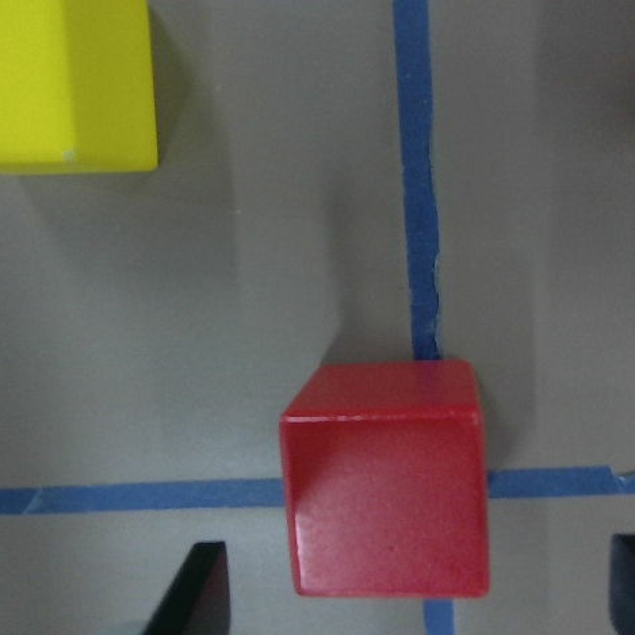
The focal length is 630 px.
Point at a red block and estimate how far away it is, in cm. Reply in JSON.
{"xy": [382, 439], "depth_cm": 15.1}
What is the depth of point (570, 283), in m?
0.187
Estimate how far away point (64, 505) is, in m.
0.216
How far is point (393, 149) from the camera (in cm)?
18.5
